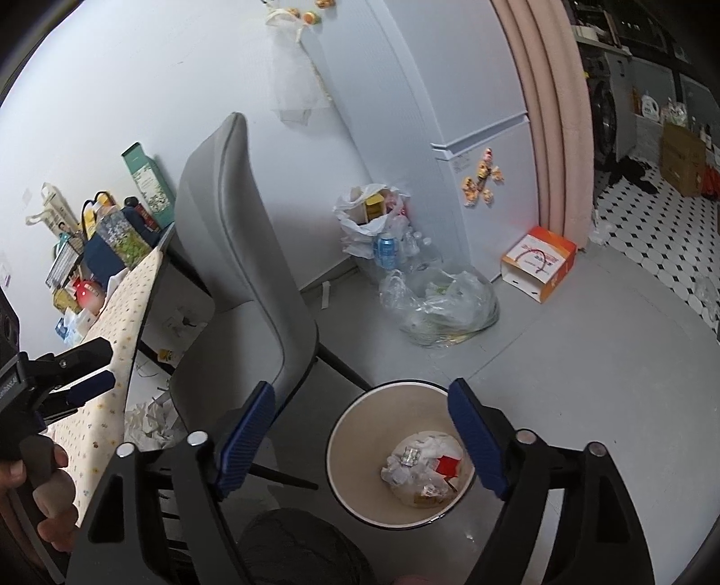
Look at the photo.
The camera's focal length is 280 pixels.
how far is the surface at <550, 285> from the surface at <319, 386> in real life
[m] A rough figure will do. 0.93
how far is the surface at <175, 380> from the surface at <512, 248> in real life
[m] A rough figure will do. 1.24
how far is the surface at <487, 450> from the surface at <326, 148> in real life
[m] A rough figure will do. 1.16
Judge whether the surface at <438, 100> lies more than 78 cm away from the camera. No
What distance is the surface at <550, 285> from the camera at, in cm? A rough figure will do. 81
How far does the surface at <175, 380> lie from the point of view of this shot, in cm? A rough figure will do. 68
